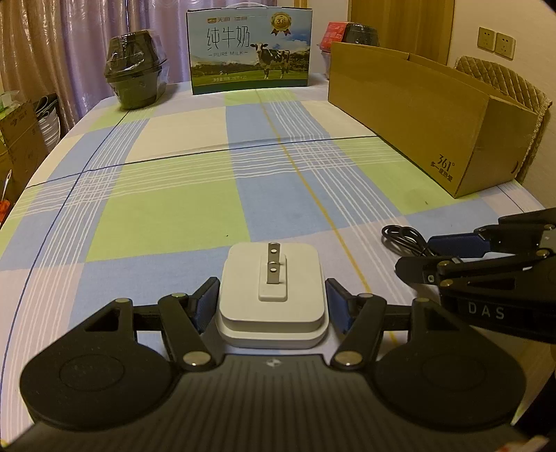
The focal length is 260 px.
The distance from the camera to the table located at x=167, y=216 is 8.9 inches.
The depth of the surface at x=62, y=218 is 8.7 inches.
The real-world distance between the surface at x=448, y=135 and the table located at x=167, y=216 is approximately 12.3 inches.
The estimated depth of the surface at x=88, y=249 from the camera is 7.5 inches.
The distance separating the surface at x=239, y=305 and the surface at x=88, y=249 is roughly 6.5 inches.
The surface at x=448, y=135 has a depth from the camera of 9.3 inches.
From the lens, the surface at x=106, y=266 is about 7.0 inches away.
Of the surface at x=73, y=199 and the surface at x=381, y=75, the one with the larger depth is the surface at x=381, y=75.
